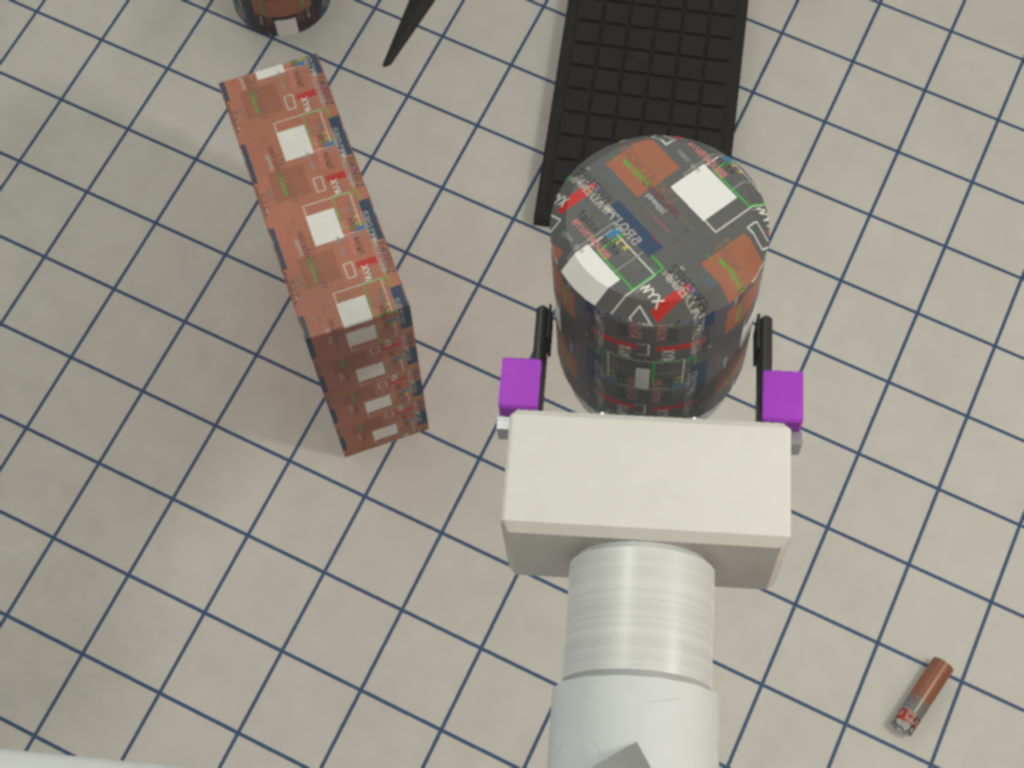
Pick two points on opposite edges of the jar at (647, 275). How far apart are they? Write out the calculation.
Real size ≈ 7.5 cm
Opposite edges: (552, 270), (760, 281)
Size in pixels = √((760 − 552)² + (281 − 270)²) = 208 px
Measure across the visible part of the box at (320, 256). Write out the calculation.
Real size ≈ 5.7 cm
Opposite edges: (281, 270), (383, 235)
Size in pixels = √((383 − 281)² + (270 − 235)²) = 108 px
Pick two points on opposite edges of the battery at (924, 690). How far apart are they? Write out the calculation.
Real size ≈ 5.2 cm
Opposite edges: (898, 731), (945, 661)
Size in pixels = √((945 − 898)² + (731 − 661)²) = 84 px
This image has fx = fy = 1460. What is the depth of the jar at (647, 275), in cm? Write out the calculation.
Distance from the camera = focal length × real size / size in pixels = 1460 × 7.5 / 208 = 52.6 cm
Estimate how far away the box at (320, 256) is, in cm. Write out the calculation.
Distance from the camera = focal length × real size / size in pixels = 1460 × 5.7 / 108 = 77.1 cm
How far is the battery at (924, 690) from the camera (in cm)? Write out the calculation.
Distance from the camera = focal length × real size / size in pixels = 1460 × 5.2 / 84 = 90.4 cm
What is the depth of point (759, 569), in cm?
53.6
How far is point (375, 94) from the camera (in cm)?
104.9
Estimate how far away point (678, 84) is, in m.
1.03
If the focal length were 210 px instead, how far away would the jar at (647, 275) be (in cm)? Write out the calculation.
Distance from the camera = focal length × real size / size in pixels = 210 × 7.5 / 208 = 7.6 cm
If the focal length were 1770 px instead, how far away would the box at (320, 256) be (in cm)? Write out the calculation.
Distance from the camera = focal length × real size / size in pixels = 1770 × 5.7 / 108 = 93.4 cm
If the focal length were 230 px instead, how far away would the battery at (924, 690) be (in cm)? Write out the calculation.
Distance from the camera = focal length × real size / size in pixels = 230 × 5.2 / 84 = 14.2 cm
